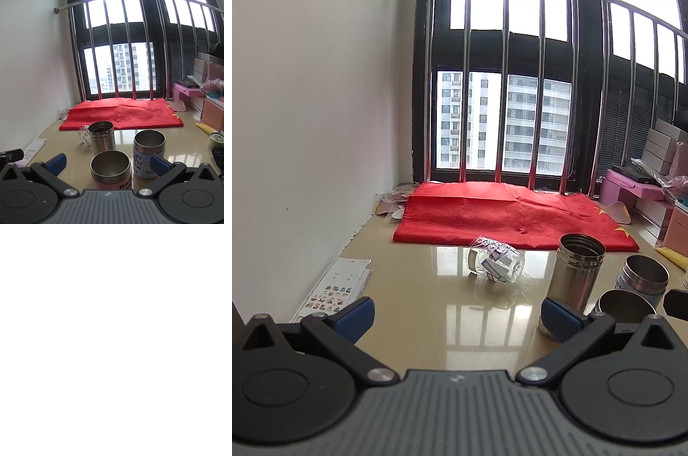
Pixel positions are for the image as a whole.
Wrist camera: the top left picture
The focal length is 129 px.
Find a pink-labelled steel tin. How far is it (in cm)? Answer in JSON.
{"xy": [111, 169], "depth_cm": 28.3}
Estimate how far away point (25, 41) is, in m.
0.471
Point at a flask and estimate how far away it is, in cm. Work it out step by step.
Pixel: (102, 136)
Edge pixels: (90, 139), (114, 135)
Apparent size = √((114 − 90)² + (139 − 135)²) = 24 px
Actual size ≈ 6.0 cm
Depth = focal length × actual size / apparent size = 129 × 6.0 / 24 = 32.2 cm
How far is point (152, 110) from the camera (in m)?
0.726
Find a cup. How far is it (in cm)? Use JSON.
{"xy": [85, 136], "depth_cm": 48.3}
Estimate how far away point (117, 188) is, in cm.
22.1
